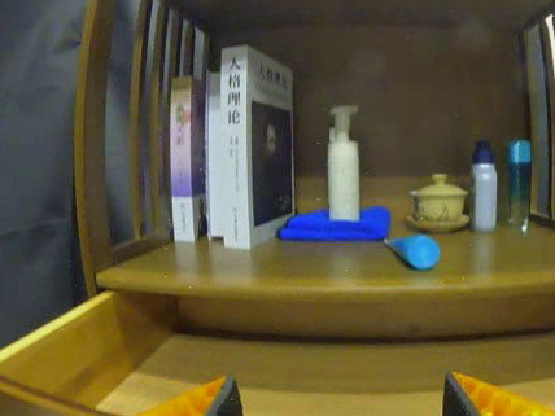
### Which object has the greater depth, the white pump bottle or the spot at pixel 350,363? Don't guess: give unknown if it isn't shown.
The white pump bottle is further.

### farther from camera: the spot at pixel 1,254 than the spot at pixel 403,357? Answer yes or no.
yes

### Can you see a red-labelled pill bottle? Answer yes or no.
no

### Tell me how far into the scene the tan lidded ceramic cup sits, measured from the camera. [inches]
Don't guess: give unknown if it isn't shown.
I'd say 20.4 inches.

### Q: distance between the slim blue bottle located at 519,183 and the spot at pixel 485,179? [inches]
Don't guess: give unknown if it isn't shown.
I'd say 2.8 inches.

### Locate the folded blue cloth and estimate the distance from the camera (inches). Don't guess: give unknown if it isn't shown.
337,226, 20.8 inches

